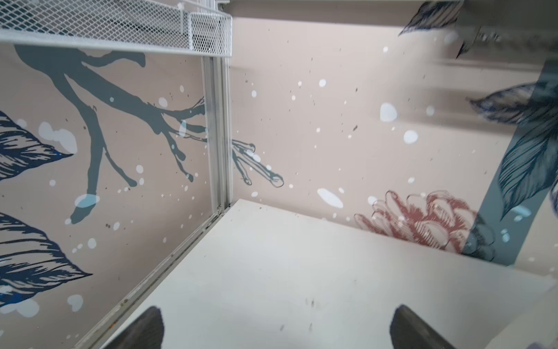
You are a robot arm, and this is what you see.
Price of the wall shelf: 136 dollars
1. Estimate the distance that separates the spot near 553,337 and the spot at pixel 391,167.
About 34.9 centimetres apart.
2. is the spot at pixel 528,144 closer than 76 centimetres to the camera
yep
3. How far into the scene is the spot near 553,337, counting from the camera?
Depth: 15.4 centimetres.
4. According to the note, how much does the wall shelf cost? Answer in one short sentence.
The wall shelf costs 136 dollars.
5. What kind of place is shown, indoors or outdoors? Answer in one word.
Indoors
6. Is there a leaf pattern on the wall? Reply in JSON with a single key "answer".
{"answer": "yes"}
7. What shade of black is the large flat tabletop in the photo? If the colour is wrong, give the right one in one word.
White
